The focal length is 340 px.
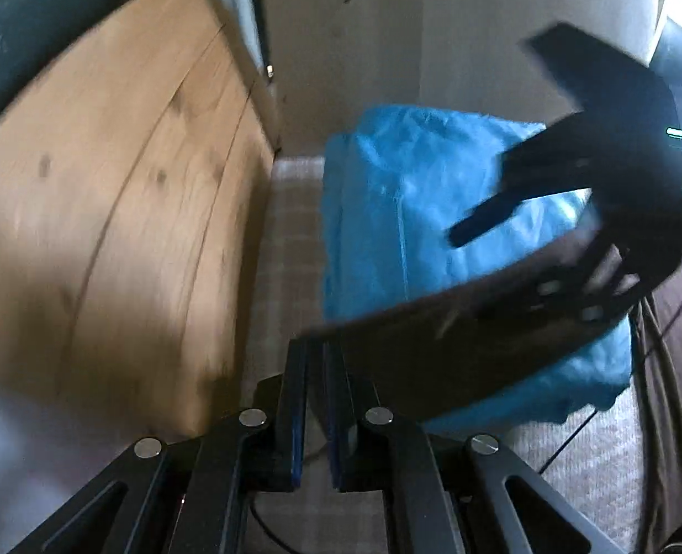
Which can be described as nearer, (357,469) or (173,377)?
(357,469)

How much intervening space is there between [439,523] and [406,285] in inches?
7.84

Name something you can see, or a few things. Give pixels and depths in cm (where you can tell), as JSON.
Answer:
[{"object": "brown garment", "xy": [456, 344]}, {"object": "checked rug", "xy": [286, 239], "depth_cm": 35.8}, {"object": "folded bright blue cloth", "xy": [406, 217], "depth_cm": 25.7}, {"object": "wooden panel", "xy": [86, 195], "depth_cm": 14.3}]

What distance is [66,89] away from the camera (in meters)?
0.118

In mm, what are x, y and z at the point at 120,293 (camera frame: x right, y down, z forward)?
(-128, 11, 168)

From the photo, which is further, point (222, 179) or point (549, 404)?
point (222, 179)

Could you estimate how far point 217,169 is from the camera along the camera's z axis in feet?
0.918

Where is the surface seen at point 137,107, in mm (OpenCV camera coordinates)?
(-136, -113, 178)

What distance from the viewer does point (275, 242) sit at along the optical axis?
0.357 m

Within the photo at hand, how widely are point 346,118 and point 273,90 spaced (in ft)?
0.309

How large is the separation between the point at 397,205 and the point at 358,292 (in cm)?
7.6

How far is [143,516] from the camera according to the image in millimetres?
45

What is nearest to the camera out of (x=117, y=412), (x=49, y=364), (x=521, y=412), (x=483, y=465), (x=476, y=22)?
(x=483, y=465)

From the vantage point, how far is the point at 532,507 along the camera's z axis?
0.049 meters

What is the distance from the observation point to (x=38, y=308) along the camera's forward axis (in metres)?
0.112

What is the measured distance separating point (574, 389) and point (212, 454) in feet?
0.788

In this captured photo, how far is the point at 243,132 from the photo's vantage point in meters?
0.333

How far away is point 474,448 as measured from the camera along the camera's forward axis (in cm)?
6.5
